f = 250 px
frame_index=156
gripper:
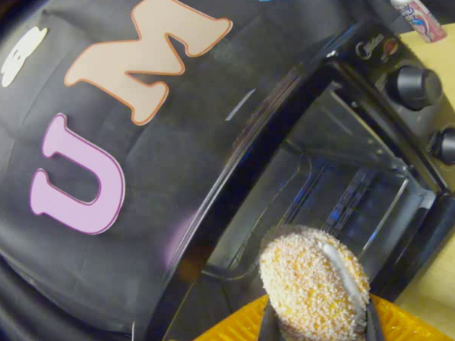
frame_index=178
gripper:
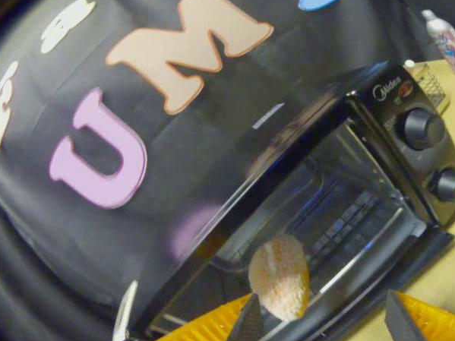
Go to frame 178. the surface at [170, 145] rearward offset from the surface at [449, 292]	50.7 cm
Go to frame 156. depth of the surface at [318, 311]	9.3 cm
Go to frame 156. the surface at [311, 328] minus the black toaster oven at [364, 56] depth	-2.7 cm
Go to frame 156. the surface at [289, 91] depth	11.7 cm
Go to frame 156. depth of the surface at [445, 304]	11.4 cm
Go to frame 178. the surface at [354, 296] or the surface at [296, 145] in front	the surface at [296, 145]
